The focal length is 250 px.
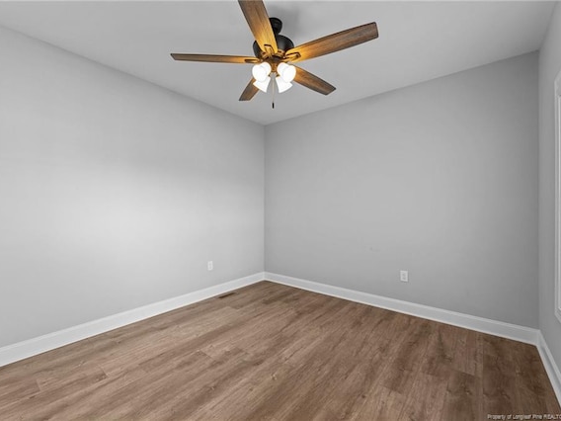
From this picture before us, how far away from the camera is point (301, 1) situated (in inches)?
67.9

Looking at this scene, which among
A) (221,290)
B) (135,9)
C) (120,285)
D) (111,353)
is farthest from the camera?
(221,290)

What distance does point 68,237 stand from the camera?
229cm

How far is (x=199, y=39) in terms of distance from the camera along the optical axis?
84.6 inches

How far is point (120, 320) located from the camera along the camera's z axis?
8.61ft

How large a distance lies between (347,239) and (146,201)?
2.53 metres

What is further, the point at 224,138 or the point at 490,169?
the point at 224,138

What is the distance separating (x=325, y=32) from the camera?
204 cm

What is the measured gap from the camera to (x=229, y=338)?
2398mm

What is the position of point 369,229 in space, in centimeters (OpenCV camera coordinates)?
(113, 25, 325)

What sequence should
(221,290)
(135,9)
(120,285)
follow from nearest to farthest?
(135,9) < (120,285) < (221,290)

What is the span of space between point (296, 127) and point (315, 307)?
2.61 metres

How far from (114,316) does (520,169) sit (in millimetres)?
4156

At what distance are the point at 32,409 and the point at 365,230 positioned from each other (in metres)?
3.29

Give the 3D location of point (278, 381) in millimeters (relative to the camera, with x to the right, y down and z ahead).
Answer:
(-20, 1210, 1796)

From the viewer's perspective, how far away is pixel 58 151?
2.25 metres

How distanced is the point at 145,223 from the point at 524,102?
12.9ft

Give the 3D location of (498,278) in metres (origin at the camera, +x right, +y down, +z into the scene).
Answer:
(2.07, 0.64, 2.45)

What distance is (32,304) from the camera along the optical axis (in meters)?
2.10

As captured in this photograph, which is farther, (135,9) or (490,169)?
(490,169)

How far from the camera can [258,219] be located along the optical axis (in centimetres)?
427

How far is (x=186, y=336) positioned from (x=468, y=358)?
8.05 feet

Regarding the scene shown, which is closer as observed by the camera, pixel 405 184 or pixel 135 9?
pixel 135 9
